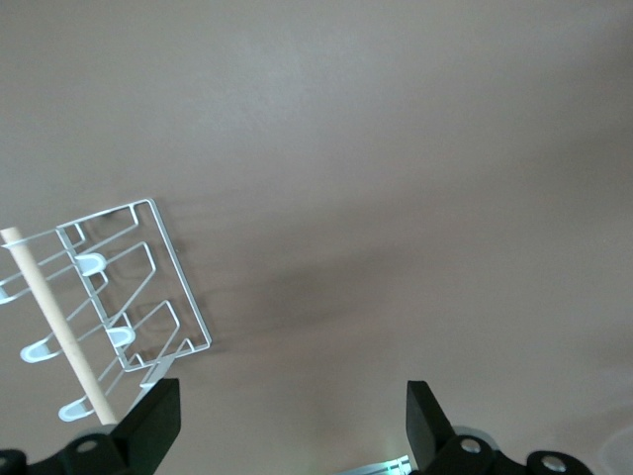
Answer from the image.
Prompt: Report the depth value at the point at x=612, y=440. I need it in inches. Roughly is fine. Format: JSON
Response: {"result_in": 25}

Prompt: I need to know: is the point at x=224, y=110 nearer the camera than the point at x=177, y=339 is? Format: JSON
Response: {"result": true}

Prompt: Say the depth of the point at x=340, y=225. I need it in inches. Roughly is fine. Format: JSON
Response: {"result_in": 20}

Prompt: How far from the camera would you say the point at x=144, y=106 is? I need it in inches. Roughly is fine. Format: JSON
Response: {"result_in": 18}

Prompt: Depth reading at the point at x=578, y=117? I need it in inches. Roughly is fine. Format: JSON
Response: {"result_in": 19}

Prompt: distance from camera to the point at x=365, y=412? I need it in inches. Roughly is fine. Format: JSON
Response: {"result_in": 23}

Prompt: Distance between the point at x=224, y=110 and the point at x=578, y=117 please
I need it in inches. Roughly is fine. Format: JSON
Response: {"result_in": 18}

Prompt: How far is the point at x=365, y=412 to the point at x=612, y=440? I need it in inches. Roughly is fine. Format: JSON
Response: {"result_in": 16}

